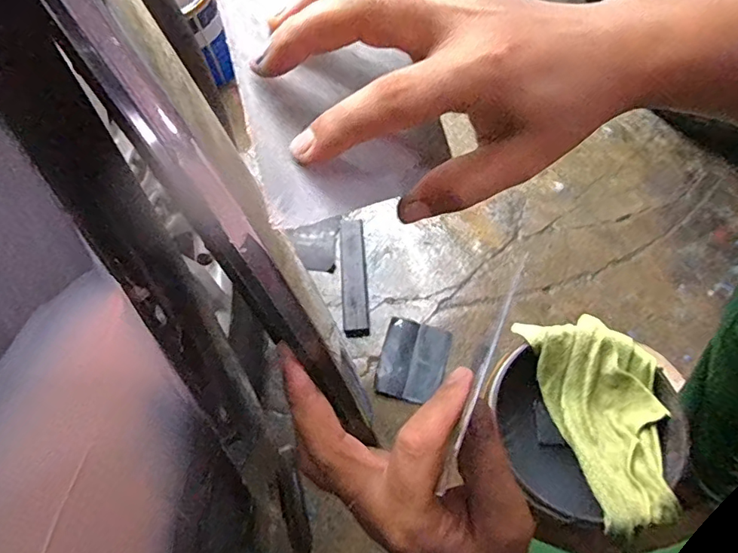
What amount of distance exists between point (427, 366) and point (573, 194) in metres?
0.489

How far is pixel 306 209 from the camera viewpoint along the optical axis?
0.700 feet

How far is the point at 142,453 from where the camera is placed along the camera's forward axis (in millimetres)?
163

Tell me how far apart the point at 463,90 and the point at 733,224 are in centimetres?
100.4

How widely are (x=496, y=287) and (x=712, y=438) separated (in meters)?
0.412

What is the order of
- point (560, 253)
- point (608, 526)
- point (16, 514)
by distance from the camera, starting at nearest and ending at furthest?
point (16, 514) < point (608, 526) < point (560, 253)

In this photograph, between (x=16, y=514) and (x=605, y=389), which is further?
(x=605, y=389)

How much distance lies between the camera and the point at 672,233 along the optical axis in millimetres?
967

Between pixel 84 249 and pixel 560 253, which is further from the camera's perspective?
pixel 560 253

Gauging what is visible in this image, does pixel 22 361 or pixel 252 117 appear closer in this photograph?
pixel 22 361

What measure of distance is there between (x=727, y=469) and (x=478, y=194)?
667mm

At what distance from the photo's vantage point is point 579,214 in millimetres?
1000

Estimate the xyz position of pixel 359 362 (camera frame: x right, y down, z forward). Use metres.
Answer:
(-0.017, 0.152, 0.907)

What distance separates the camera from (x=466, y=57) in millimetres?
200

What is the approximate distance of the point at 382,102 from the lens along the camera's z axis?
0.649ft

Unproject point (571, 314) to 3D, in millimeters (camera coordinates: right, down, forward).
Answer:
(357, 67, 894)

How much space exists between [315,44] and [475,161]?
0.276 ft

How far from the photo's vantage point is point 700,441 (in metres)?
0.655

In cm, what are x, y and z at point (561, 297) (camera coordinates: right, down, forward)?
(35.0, 3.9, 92.1)

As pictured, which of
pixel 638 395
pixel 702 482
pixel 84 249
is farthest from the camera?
pixel 702 482

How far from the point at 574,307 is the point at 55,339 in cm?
89.4

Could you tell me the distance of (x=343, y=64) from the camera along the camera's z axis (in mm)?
249

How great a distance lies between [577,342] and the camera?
0.641m
